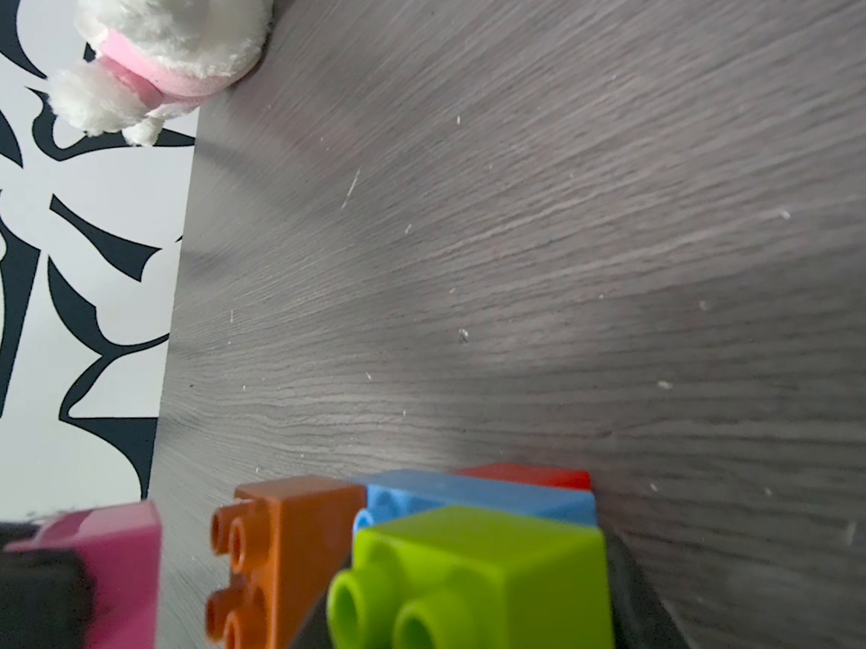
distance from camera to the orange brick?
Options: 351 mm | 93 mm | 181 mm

93 mm

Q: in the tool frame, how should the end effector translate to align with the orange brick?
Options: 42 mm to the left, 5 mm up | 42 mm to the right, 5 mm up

42 mm to the left, 5 mm up

